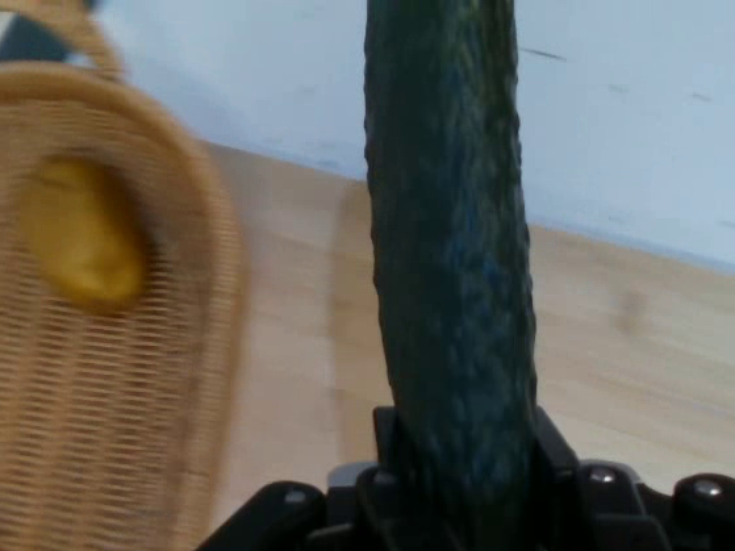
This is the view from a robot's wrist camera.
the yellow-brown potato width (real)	2 inches
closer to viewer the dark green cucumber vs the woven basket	the dark green cucumber
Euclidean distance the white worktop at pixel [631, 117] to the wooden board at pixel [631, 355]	5 inches
